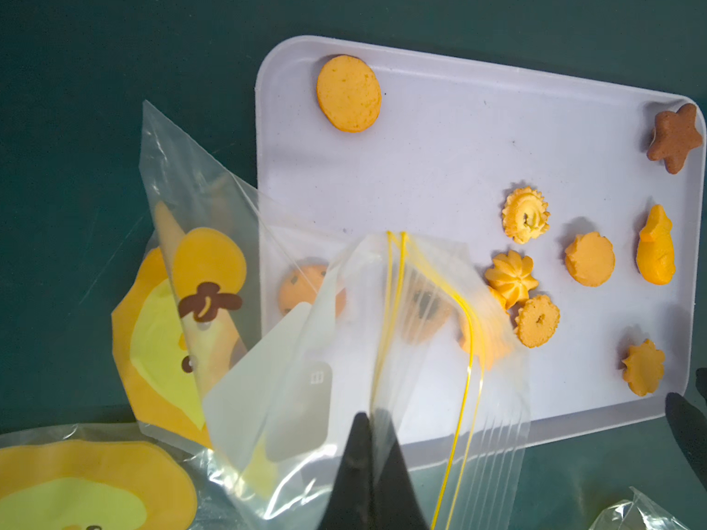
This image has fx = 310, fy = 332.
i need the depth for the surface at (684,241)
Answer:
I'd say 27 cm.
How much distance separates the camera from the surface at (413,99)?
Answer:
It's roughly 21 cm from the lens.
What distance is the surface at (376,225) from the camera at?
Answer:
About 21 cm.
